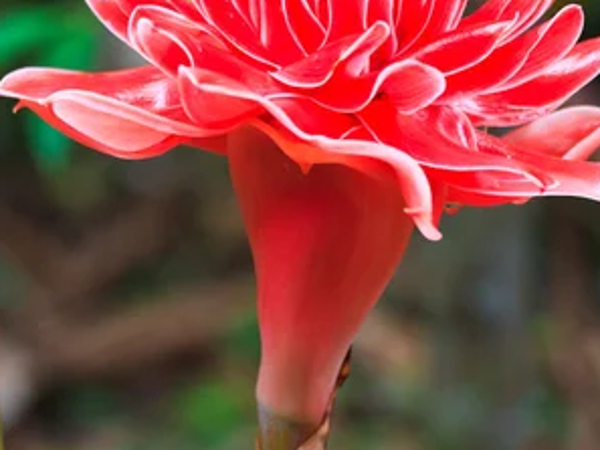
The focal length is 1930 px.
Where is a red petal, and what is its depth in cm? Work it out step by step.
Pixel: (320, 140)
Edges: (180, 73), (433, 196)
Size in pixels = √((433 - 180)² + (196 - 73)²) = 281 px
True size ≈ 5.9 cm
Distance = focal length × true size / size in pixels = 1930 × 5.9 / 281 = 40.5 cm
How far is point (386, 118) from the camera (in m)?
0.434
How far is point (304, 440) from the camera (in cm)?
45.3
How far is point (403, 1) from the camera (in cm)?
44.1
